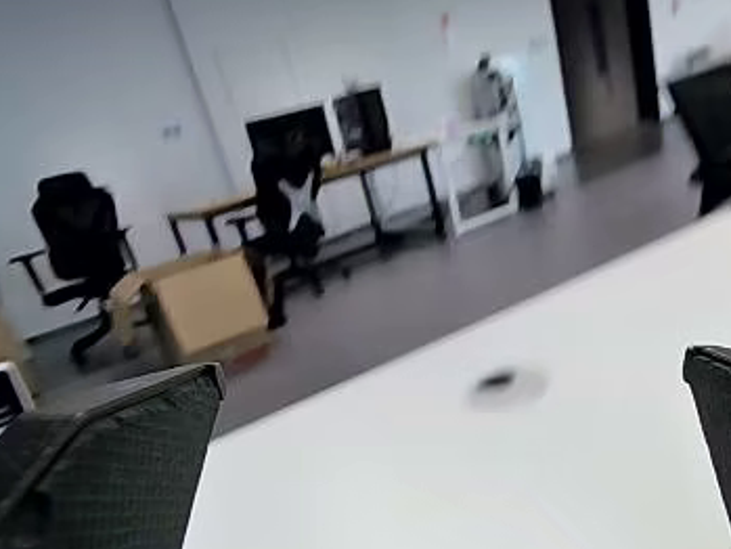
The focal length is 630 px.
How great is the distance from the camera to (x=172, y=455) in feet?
0.28

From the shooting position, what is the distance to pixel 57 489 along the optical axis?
0.06 m

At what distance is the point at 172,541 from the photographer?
0.08 meters

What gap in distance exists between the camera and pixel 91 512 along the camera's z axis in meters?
0.07

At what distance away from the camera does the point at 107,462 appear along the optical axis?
7.0 cm
